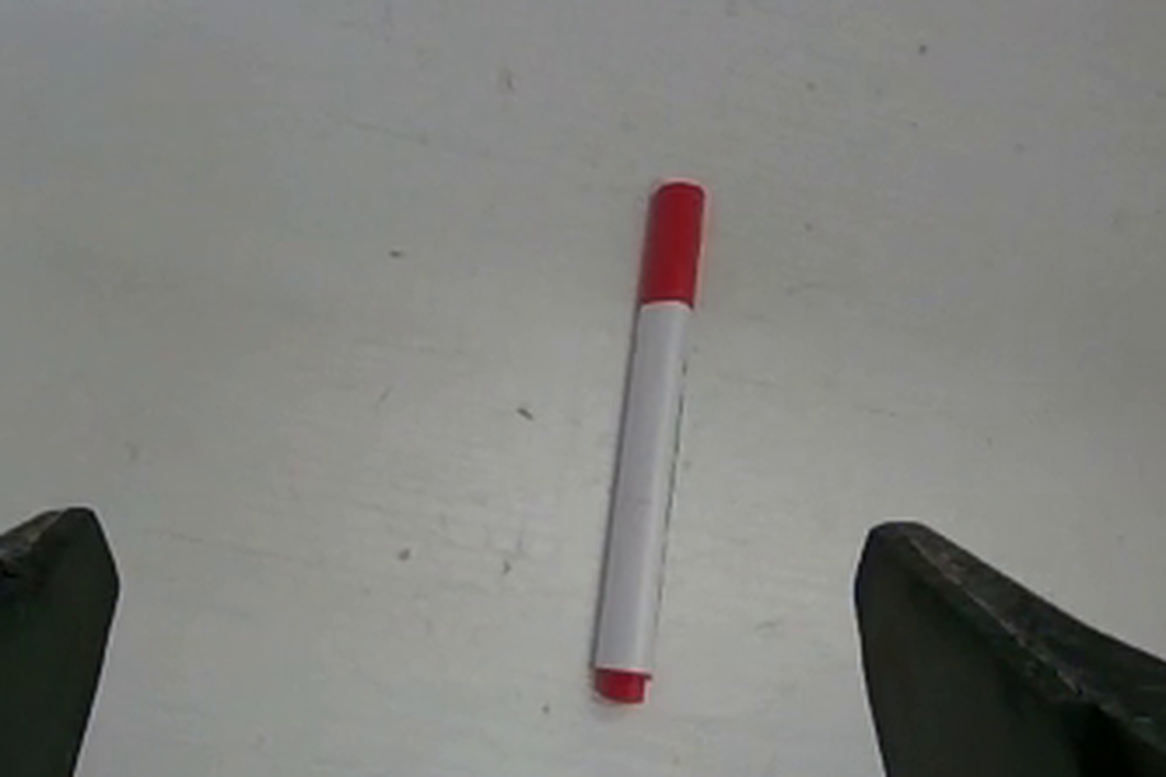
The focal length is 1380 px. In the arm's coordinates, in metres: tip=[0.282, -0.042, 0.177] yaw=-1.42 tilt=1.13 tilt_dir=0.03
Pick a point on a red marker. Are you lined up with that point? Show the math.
Red marker: at (681, 204)
Spot straight below the gripper: (328, 632)
Offset right in the picture ≈ 0.079 m
Offset up in the picture ≈ 0.102 m
Picture right, in the arm's axes = (cos(yaw), sin(yaw)) = (cos(-1.42), sin(-1.42)) = (0.150, -0.989)
Picture up, in the arm's axes = (-sin(yaw), cos(yaw)) = (0.989, 0.150)
Move = offset right × picture right + offset up × picture up = 0.079 × (0.150, -0.989) + 0.102 × (0.989, 0.150) = (0.113, -0.063) m
Target = tip + move = (0.282, -0.042) + (0.113, -0.063) = (0.395, -0.105) m
Distance to move = √(0.113² + (-0.063)²) = 0.129 m
Lined up (within 0.02 m)? 0.129 ≥ 0.02, so no
